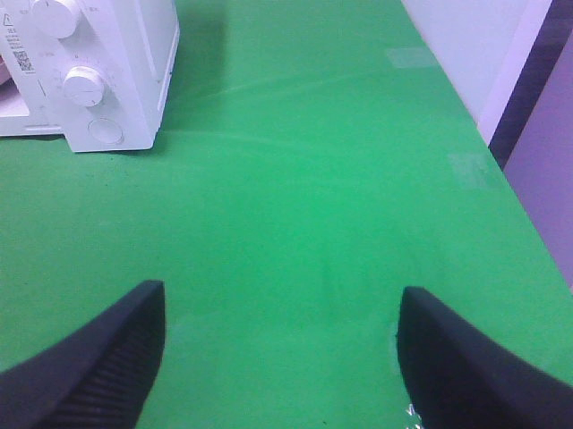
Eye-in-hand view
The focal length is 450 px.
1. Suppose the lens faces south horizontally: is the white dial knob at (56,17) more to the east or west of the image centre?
east
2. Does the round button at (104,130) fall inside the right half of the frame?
no
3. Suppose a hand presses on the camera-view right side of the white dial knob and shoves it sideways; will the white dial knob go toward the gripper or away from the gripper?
away from the gripper
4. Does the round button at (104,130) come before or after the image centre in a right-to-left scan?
after
